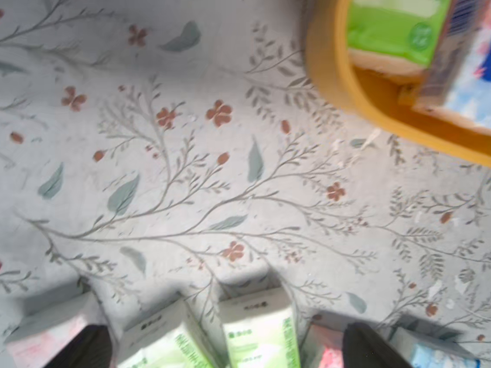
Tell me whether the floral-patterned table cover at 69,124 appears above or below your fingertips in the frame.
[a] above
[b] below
a
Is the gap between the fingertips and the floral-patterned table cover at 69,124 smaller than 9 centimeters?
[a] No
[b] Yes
a
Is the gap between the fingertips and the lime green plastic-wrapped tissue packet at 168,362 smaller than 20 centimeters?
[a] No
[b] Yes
b
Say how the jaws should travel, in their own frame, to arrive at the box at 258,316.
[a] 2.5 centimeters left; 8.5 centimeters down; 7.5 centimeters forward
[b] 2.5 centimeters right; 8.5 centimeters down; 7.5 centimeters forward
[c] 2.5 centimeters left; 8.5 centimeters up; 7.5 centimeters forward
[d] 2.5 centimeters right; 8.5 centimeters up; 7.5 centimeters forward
b
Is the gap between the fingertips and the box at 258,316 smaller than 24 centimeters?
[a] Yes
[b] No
a
